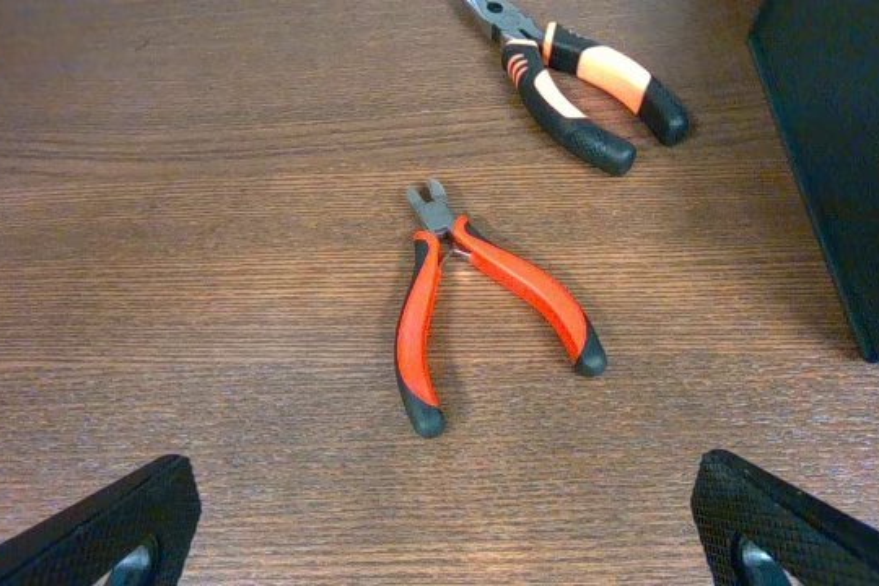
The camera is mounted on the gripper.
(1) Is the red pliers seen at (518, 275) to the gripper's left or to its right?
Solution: right
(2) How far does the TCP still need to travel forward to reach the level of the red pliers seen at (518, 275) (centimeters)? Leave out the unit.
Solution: 11.4
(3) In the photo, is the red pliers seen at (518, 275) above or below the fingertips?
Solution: above
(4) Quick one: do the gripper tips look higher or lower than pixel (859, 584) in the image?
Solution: higher
